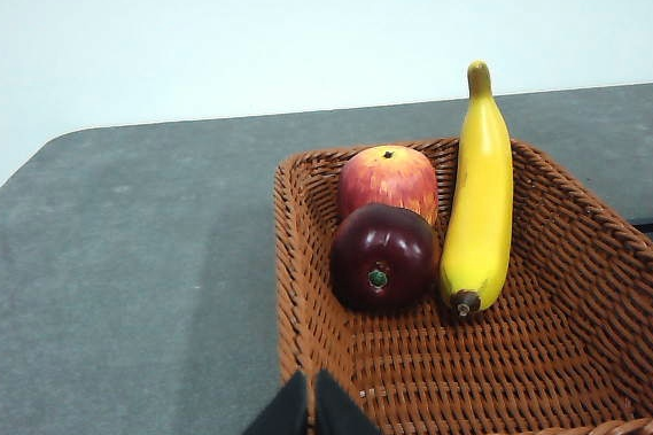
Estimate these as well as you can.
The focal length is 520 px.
(1) Keeping the maroon fruit @ (386, 251) where it is, which way must the wicker basket @ (541, 391) be moved to reach it, right or left?
Solution: left
(2) To place the wicker basket @ (541, 391) at the maroon fruit @ (386, 251), would a person move it down or up in the picture?
Solution: up
(3) Moving the wicker basket @ (541, 391) toward the apple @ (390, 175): is that a move to the left or to the right in this view?
Solution: left
